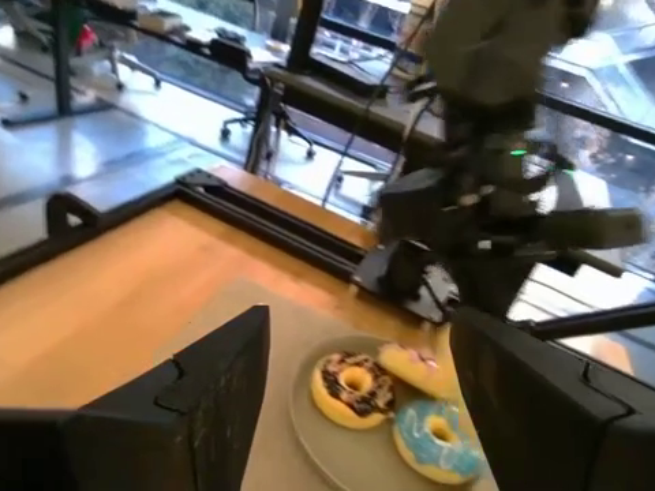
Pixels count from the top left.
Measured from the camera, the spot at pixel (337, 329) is 56.0 cm away.
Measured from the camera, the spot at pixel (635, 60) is 272.5 cm away.
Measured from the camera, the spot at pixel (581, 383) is 6.9 cm away.
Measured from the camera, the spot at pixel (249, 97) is 409.4 cm away.
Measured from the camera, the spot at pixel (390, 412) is 43.9 cm away.
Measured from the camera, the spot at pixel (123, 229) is 60.1 cm away.
